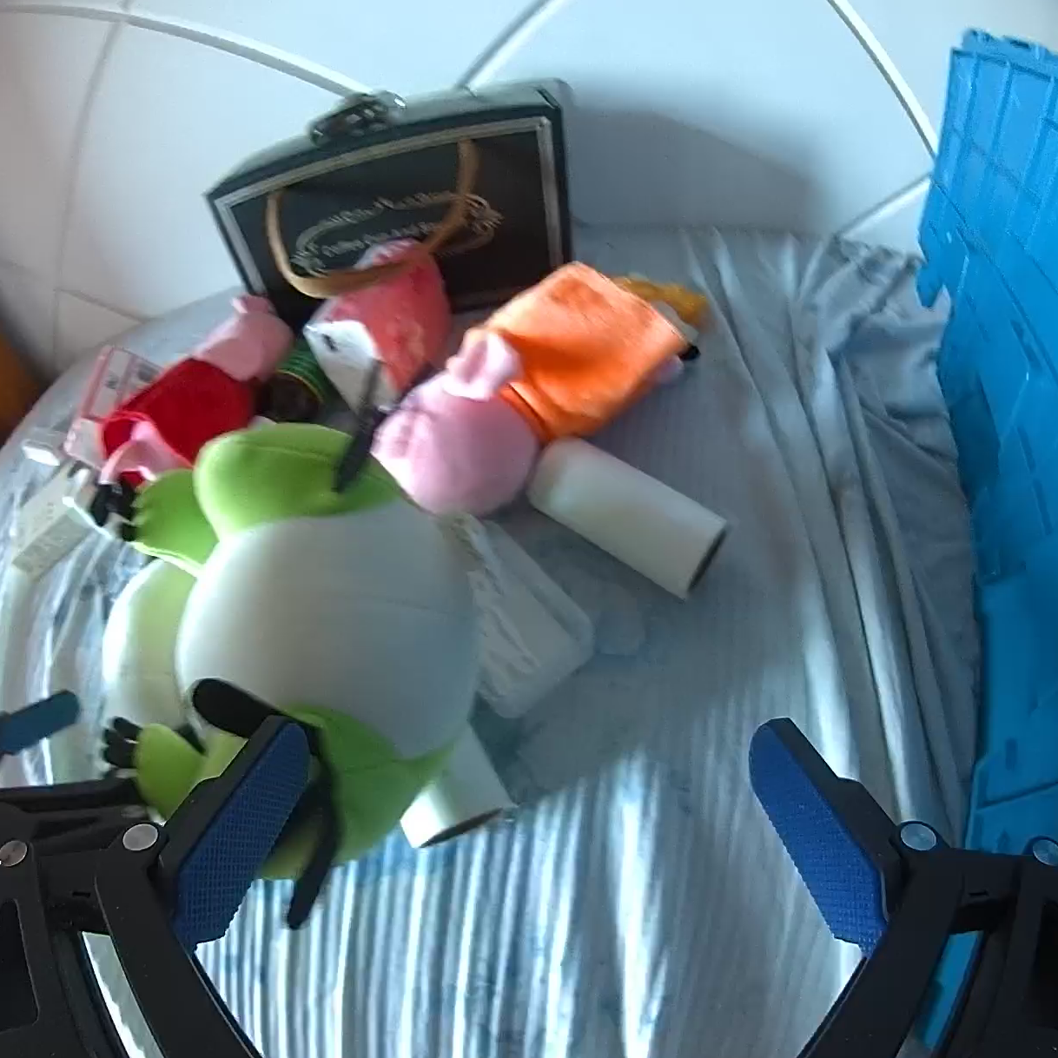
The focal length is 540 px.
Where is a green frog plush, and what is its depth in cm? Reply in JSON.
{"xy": [300, 593], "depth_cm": 13.0}
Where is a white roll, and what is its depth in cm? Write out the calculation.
Pixel: (657, 531)
Endpoints: (539, 459), (709, 563)
Apparent size = √((709 - 539)² + (563 - 459)²) = 199 px
Actual size ≈ 9.9 cm
Depth = focal length × actual size / apparent size = 540 × 9.9 / 199 = 26.9 cm
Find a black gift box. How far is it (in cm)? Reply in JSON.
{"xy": [373, 174], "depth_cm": 29.8}
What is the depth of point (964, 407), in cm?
26.8
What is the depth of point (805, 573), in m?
0.248
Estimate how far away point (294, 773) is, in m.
0.097
